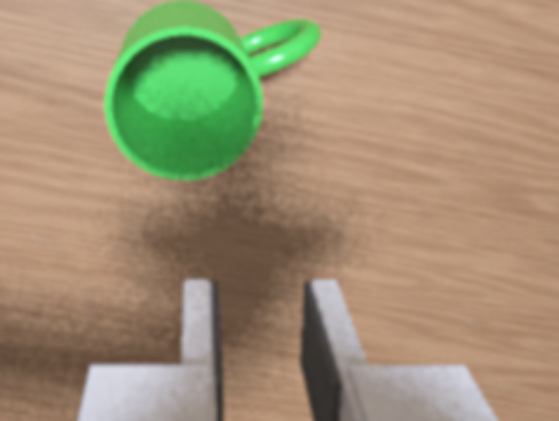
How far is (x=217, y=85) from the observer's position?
15.98 inches

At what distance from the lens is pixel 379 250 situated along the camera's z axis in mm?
465

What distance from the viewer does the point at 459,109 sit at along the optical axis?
1.427 ft

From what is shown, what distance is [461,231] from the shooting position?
467 millimetres

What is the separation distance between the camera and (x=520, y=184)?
0.459 m

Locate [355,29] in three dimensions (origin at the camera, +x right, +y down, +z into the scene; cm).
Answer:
(4.2, -10.0, 40.8)

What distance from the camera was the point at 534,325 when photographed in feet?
1.640

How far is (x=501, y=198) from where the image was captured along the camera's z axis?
0.461m

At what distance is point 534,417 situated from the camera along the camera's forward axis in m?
0.529
